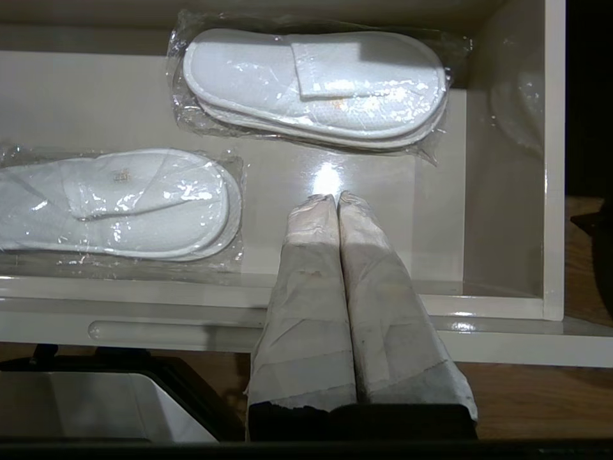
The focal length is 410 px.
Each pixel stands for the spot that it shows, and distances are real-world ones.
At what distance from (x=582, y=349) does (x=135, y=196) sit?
0.402 meters

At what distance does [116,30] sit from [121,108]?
0.286 feet

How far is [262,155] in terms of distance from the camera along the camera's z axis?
43.3cm

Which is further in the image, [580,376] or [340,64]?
[580,376]

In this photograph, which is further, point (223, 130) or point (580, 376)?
point (580, 376)

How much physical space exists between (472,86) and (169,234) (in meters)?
0.348

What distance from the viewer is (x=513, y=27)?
0.341 meters

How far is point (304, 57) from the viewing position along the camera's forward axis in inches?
15.58

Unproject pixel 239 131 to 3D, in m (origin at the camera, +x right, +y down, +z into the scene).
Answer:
(-0.072, -0.104, 0.433)

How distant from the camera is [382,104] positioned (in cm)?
40.3

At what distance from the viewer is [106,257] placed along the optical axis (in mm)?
418

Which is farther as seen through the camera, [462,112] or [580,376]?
[580,376]

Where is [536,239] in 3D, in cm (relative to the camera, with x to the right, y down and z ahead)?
(16.6, 0.7, 29.7)

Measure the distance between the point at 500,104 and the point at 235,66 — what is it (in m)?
0.249

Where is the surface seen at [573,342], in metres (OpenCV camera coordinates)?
(0.162, 0.068, 0.248)

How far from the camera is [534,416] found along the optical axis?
2.670 feet

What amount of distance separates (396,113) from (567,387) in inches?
29.13

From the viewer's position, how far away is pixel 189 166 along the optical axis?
0.426 metres

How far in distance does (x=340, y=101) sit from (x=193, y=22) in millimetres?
170

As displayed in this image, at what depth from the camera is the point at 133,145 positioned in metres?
0.430

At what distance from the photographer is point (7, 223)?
16.38 inches
